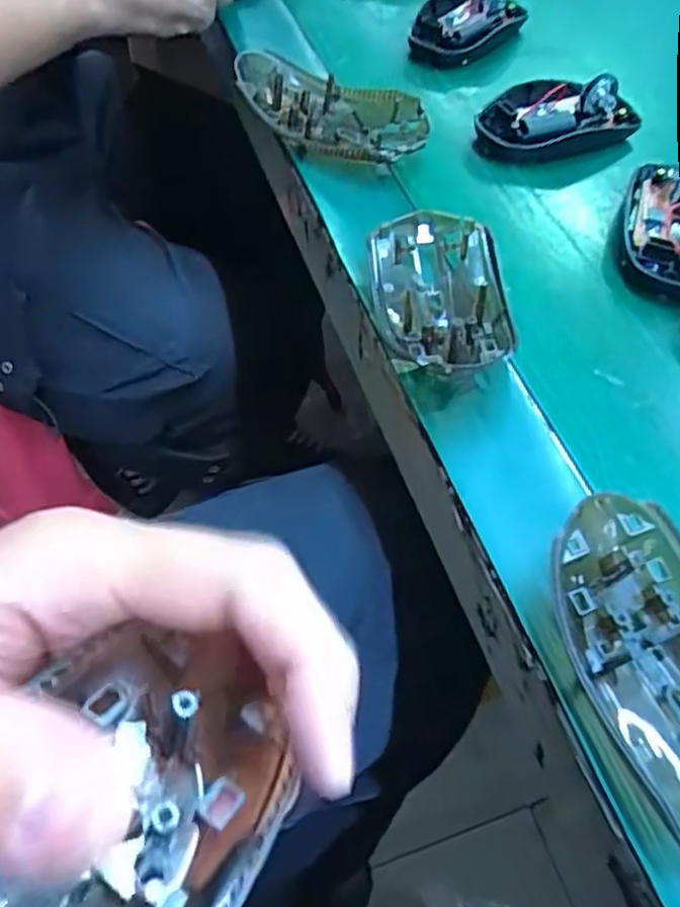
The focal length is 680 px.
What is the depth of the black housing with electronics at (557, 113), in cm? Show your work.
Opposite edges: (473, 147), (636, 111)
Real size ≈ 10.0 cm
Apparent size = √((636 − 473)² + (147 − 111)²) = 167 px
Depth = focal length × real size / apparent size = 680 × 10.0 / 167 = 40.7 cm
